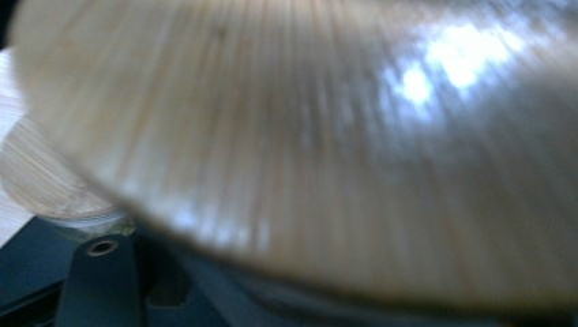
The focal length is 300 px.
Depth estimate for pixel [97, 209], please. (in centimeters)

7.8 centimeters

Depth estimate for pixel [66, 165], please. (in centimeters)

8.4 centimeters

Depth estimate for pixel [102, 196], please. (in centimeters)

7.4 centimeters

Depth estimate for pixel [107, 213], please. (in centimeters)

7.3 centimeters

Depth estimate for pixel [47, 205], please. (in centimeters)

9.1 centimeters

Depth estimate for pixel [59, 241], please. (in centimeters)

17.2 centimeters

